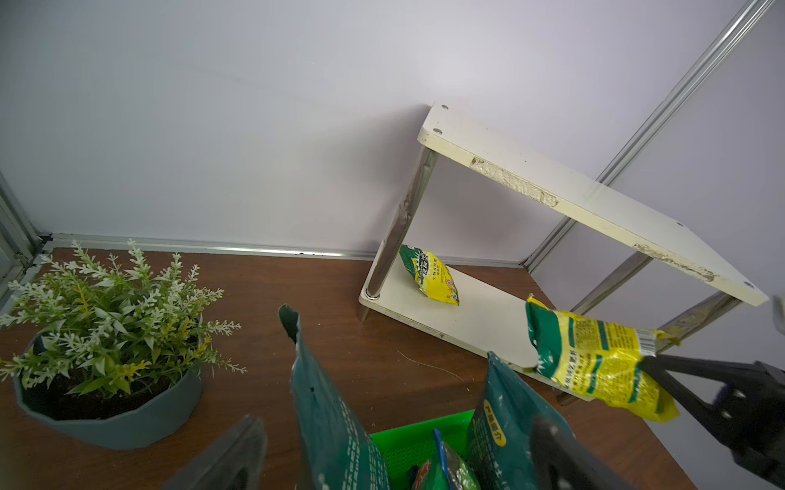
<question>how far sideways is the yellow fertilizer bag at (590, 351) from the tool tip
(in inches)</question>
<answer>right by 8.6</answer>
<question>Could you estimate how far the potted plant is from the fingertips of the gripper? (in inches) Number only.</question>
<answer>10.0</answer>
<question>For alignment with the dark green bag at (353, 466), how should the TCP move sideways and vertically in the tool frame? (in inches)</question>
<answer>left by 0.9 / down by 3.4</answer>
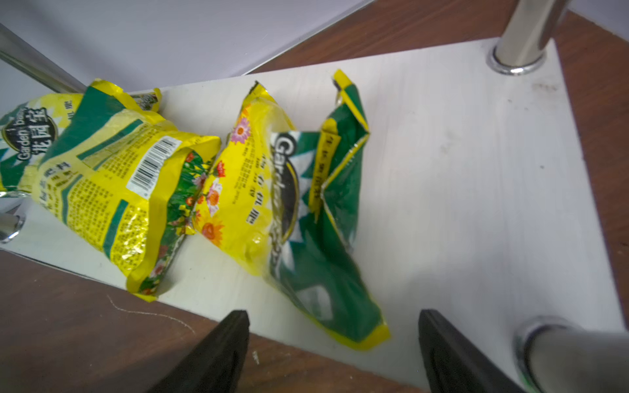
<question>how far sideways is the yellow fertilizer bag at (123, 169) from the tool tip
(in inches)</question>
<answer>left by 5.0</answer>
